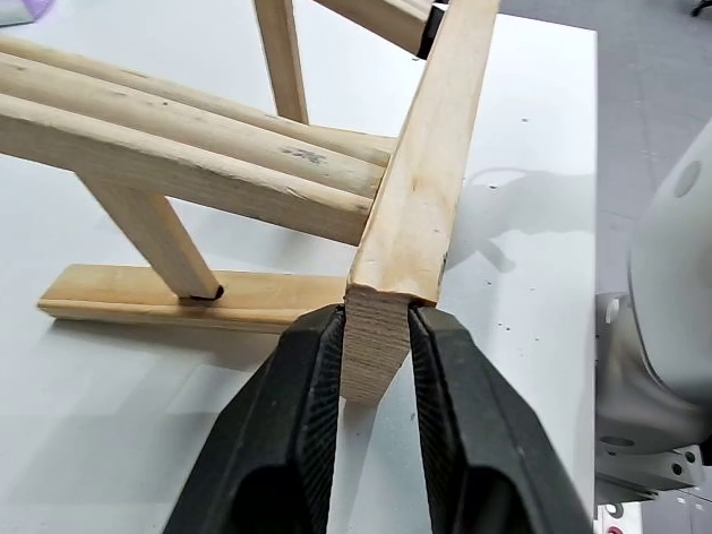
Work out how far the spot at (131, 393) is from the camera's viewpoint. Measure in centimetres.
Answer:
Around 20.2 cm.
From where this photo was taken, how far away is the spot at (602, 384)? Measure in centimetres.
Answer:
22.6 cm, roughly.
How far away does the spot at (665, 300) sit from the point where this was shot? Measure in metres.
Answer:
The depth is 0.176 m.
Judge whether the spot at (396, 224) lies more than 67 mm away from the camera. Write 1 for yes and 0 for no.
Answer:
1
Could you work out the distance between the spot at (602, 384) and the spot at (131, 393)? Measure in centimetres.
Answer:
Somewhere around 30.2 cm.
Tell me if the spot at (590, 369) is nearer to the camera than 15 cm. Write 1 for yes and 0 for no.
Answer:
0
